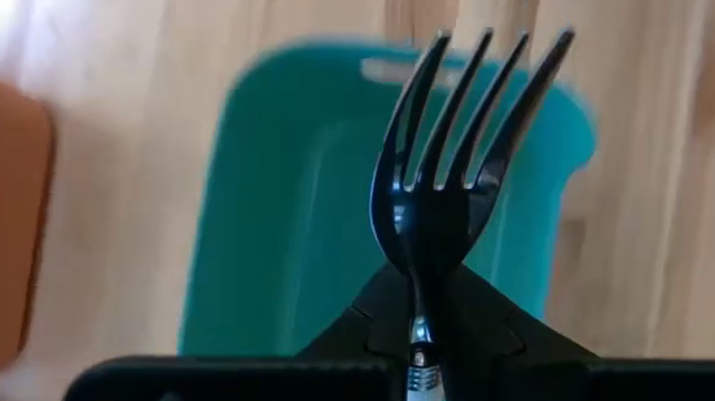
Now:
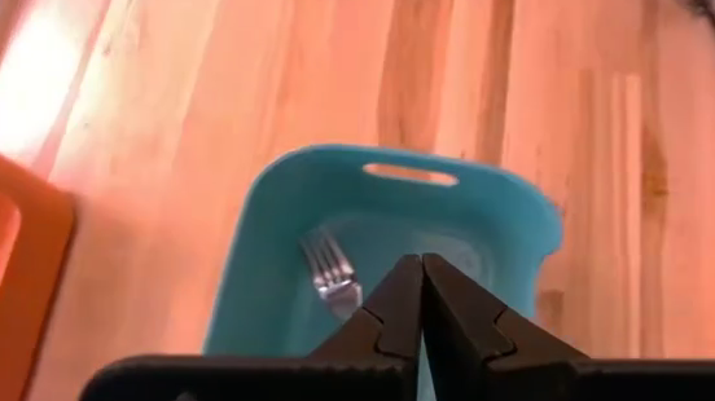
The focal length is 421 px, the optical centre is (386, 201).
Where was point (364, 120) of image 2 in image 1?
[369, 10]
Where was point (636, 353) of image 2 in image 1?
[661, 285]
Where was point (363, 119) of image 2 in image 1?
[368, 8]
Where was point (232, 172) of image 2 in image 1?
[219, 79]
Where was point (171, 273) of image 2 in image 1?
[161, 191]
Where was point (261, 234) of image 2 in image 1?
[246, 152]
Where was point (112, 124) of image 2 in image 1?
[80, 22]
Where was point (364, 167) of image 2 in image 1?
[364, 73]
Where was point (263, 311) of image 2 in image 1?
[256, 235]
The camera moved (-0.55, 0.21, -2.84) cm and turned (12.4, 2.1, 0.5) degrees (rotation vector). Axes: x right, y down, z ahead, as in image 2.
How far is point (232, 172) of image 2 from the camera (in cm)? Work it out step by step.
Match in image 1: (219, 79)
Lens distortion: small
Corrected for the turn = (219, 79) rotated by (-12.4, -2.1, -0.5) degrees = (207, 174)
Disparity in x = 207 - 232 = -25 px
Pixels from centre = 207 - 386 = -179 px
Depth = (focal length * move right - pixels from centre * move ahead) / disparity = (421 * (-0.55) - (-179) * (-2.84)) / (-25) = (-231.55 - 508.36) / (-25) = -739.91 / (-25) = 29.6 cm
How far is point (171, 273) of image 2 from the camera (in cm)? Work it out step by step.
Match in image 1: (161, 191)
Lens distortion: small
Corrected for the turn = (161, 191) rotated by (-12.4, -2.1, -0.5) degrees = (136, 286)
Disparity in x = 136 - 171 = -35 px
Pixels from centre = 136 - 386 = -250 px
Depth = (focal length * move right - pixels from centre * move ahead) / disparity = (421 * (-0.55) - (-250) * (-2.84)) / (-35) = (-231.55 - 710) / (-35) = -941.55 / (-35) = 26.9 cm
